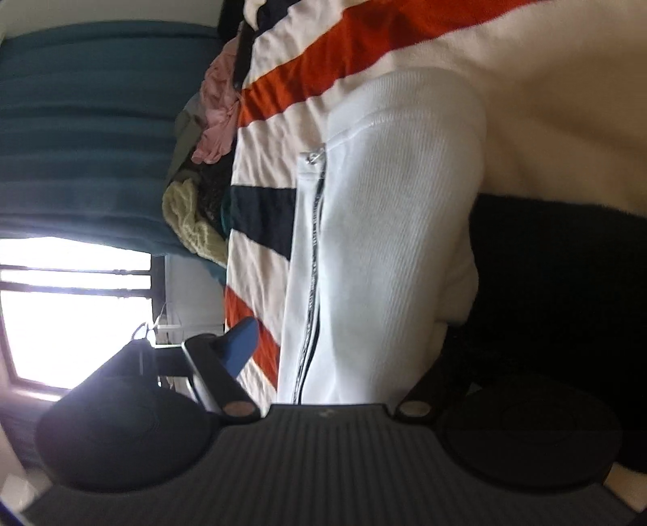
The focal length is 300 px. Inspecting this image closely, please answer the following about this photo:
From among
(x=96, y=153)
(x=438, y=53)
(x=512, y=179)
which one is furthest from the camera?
(x=96, y=153)

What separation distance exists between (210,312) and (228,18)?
1.804 meters

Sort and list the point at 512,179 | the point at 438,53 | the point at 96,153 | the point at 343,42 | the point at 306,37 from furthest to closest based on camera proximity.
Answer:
the point at 96,153 > the point at 306,37 > the point at 343,42 > the point at 438,53 > the point at 512,179

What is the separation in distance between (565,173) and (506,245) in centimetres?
4.6

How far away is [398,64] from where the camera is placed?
0.628ft

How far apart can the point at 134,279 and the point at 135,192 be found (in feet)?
1.974

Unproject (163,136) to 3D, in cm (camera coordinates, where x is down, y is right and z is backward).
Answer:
(-68.9, -97.8, -147.0)

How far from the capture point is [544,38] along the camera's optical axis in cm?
9.2

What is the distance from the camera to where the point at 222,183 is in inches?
48.64

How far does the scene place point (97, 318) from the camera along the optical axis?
1.581 metres

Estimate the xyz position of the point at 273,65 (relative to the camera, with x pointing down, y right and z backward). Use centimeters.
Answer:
(-31.7, -9.5, -42.7)

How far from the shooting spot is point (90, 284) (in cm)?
153.2

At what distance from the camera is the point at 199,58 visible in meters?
1.482

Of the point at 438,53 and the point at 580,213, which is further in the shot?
the point at 438,53

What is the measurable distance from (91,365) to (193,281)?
109.9 cm

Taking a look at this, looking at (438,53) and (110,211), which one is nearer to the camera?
(438,53)

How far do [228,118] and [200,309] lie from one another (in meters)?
1.162

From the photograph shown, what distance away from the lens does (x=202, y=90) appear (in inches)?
49.14

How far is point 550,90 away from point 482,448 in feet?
0.489

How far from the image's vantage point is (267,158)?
451 mm

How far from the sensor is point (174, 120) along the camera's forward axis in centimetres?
148.6

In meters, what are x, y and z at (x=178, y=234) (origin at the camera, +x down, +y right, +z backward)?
(-0.108, -0.810, -1.463)
